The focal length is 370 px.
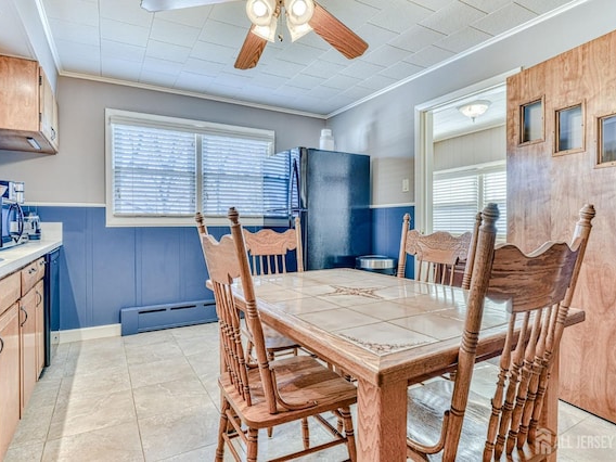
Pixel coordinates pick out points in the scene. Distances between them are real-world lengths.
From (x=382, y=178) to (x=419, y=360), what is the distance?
307 cm

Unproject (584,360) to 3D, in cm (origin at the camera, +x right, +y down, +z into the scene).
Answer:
(152, 71, 204)

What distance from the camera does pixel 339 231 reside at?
3.66 metres

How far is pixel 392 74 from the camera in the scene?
3.29 m

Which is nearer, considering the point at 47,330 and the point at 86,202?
the point at 47,330

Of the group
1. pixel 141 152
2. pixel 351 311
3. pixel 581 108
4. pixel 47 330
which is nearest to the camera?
pixel 351 311

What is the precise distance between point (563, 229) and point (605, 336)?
0.60 m

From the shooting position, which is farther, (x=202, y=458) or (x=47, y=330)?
(x=47, y=330)

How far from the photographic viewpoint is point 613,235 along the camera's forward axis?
190cm

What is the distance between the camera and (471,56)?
2865mm

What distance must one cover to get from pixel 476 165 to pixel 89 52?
195 inches

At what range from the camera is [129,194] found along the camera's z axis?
11.4 ft

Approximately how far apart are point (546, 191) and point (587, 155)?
28cm

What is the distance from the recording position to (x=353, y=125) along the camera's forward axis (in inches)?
163

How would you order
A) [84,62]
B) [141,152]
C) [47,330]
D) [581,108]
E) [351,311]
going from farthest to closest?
1. [141,152]
2. [84,62]
3. [47,330]
4. [581,108]
5. [351,311]

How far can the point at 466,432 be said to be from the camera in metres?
1.09

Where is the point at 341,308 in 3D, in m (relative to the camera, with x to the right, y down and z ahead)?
(0.12, 0.27, 1.29)

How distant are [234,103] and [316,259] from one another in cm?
193

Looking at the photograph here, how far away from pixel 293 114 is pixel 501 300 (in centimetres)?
391

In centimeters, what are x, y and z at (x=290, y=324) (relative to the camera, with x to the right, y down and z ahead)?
(-5, 29, 112)

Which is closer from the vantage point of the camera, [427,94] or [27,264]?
[27,264]

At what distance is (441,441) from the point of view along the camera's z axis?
3.11ft

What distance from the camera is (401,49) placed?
9.24ft
